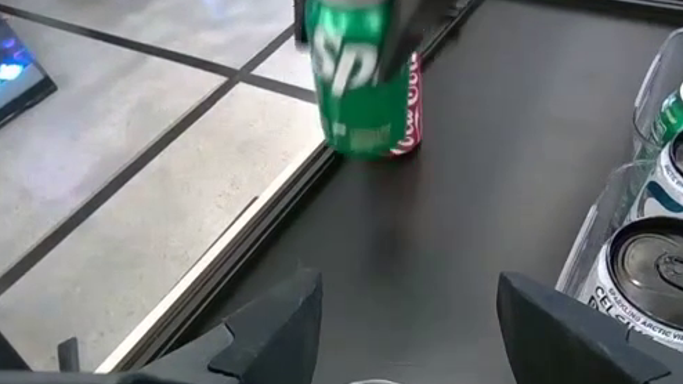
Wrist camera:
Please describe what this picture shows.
A robot gripper's open jaws are seen above a dark surface, with a green can and a red can near the top, further cans in clear containers on the right, and a tiled floor on the left.

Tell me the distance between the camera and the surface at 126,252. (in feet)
Roughly 5.2 feet from the viewpoint.

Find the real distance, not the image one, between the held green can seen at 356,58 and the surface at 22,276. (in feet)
I'd say 5.8 feet.

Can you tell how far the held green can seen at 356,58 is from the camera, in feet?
The depth is 0.9 feet.

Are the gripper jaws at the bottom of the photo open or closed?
The gripper jaws at the bottom are open.

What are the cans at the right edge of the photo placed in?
Clear plastic containers

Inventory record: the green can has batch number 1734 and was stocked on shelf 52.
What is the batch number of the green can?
The batch number of the green can is 1734.

